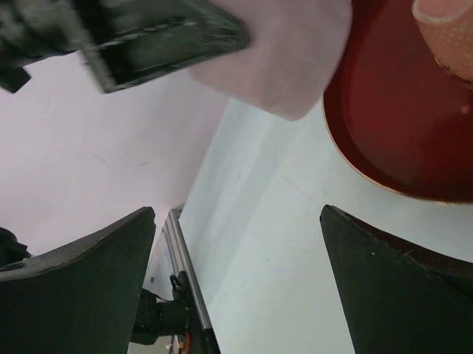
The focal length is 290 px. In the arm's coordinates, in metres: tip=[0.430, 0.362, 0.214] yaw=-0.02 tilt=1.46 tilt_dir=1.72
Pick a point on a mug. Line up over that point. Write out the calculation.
Mug: pixel (284, 63)
Going straight down, the gripper lands at: (424, 249)
Offset right in the image ≈ 0.026 m (as if seen from straight overhead; perspective puts the point's pixel left of the landing spot)
Offset up in the image ≈ 0.092 m
Image right, in the arm's axes = (cos(yaw), sin(yaw)) = (cos(-0.02), sin(-0.02)) = (1.000, -0.020)
Image up, in the arm's axes = (-sin(yaw), cos(yaw)) = (0.020, 1.000)
Move = offset right × image right + offset up × image up = 0.026 × (1.000, -0.020) + 0.092 × (0.020, 1.000) = (0.028, 0.091) m
New position = tip + move = (0.430, 0.362) + (0.028, 0.091) = (0.458, 0.453) m
Distance to move = √(0.028² + 0.091²) = 0.095 m
Lined up already (within 0.02 m)? 0.095 ≥ 0.02, so no
